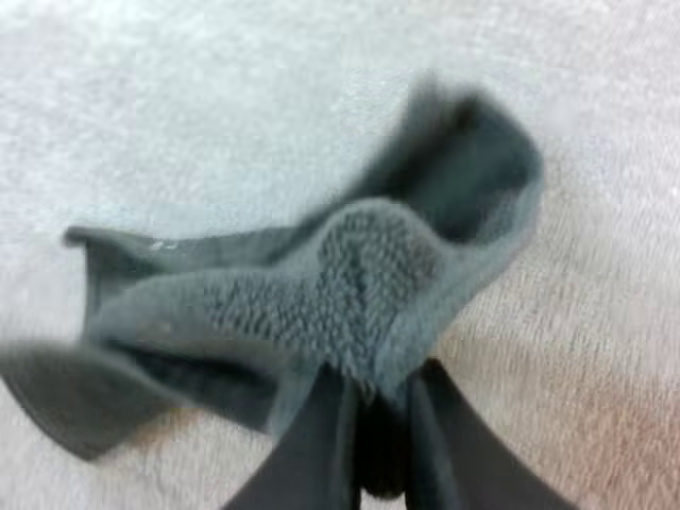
estimated depth of the spot at (550, 169): 30.8 cm.
Distance (the spot at (545, 179), the spot at (550, 169)): 0.6 cm.
depth of the spot at (635, 347): 27.4 cm.
estimated depth of the spot at (561, 159): 30.8 cm.
viewer distance to the spot at (659, 226): 28.5 cm.
camera range to the spot at (393, 24): 36.1 cm.
real distance the spot at (393, 24) to the spot at (635, 347): 21.2 cm.
3D distance between the spot at (561, 159) and the spot at (659, 226): 5.3 cm.
